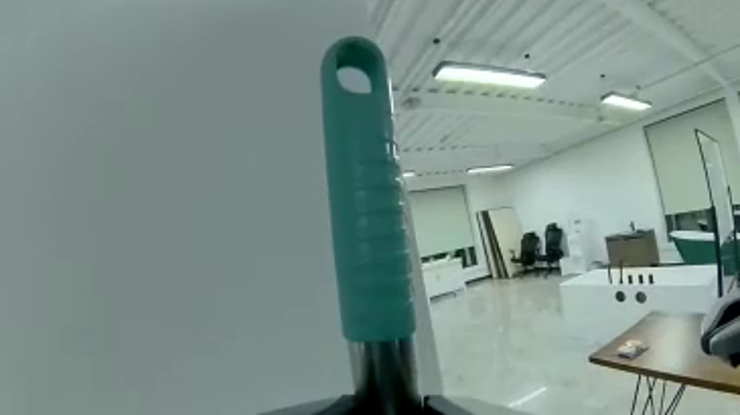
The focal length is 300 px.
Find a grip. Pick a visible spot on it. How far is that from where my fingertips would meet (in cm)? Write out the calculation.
Where the fingertips would meet: at (408, 394), depth ≈ 11.0 cm
Grip: at (365, 217), depth ≈ 9.0 cm
Ahead = object depth - fingertip depth = 9.0 - 11.0 = -2.0 cm
Right of the fingertips ≈ -1.4 cm
Down from the fingertips ≈ -6.4 cm
Straight-line distance = sqrt(ahead^2 + right^2 + down^2) = sqrt((-2.0)^2 + (-1.4)^2 + (-6.4)^2) = 6.8 cm
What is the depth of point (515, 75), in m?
2.330
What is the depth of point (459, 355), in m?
3.202
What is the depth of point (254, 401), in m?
0.172
